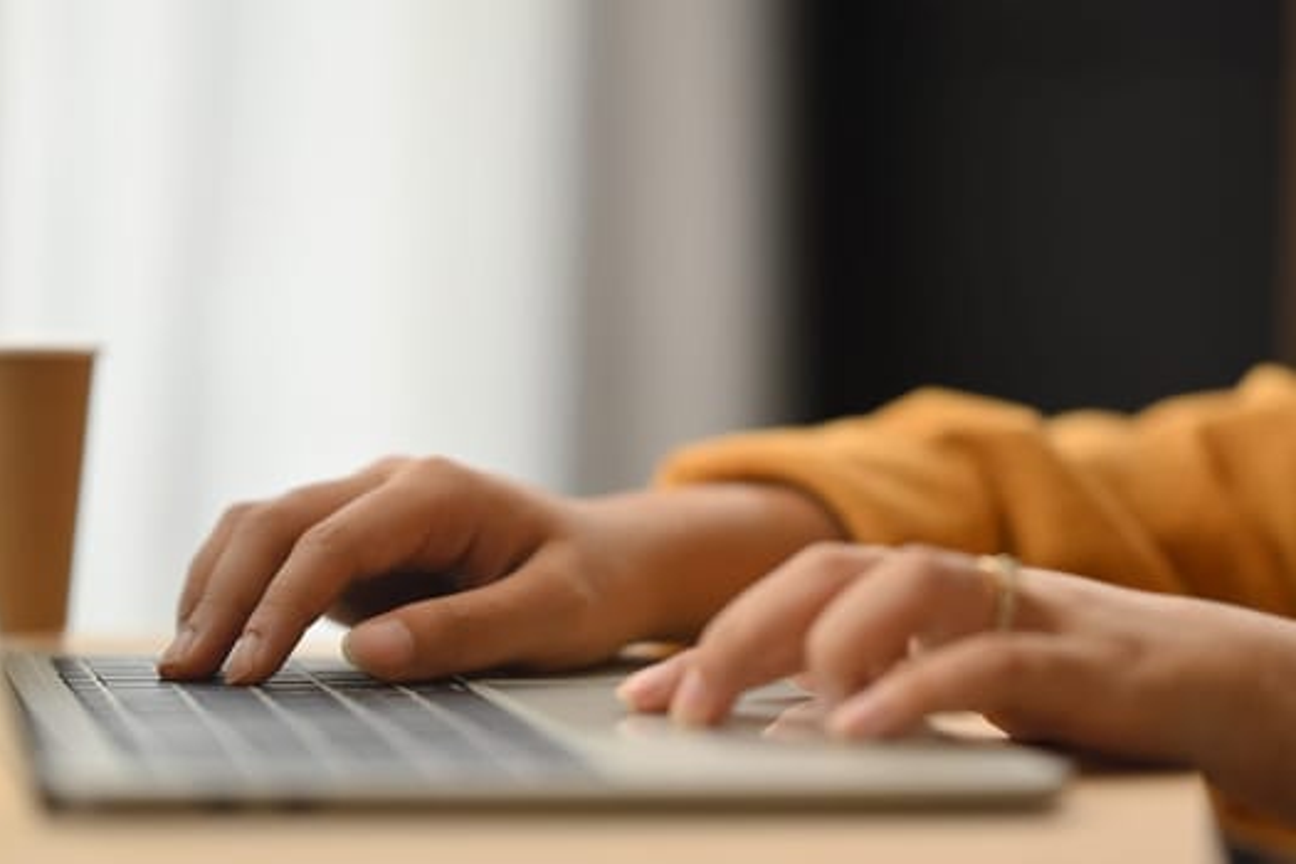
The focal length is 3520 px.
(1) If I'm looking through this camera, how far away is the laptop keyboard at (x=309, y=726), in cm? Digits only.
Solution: 83.3
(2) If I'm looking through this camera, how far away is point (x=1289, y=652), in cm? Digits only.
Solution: 89.6
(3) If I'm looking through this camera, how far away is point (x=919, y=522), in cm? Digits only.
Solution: 120.4
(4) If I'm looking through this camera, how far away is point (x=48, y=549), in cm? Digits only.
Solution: 110.0
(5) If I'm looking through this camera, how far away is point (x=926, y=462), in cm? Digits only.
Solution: 123.6
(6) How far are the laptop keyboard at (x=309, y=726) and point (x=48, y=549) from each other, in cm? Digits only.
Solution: 28.6
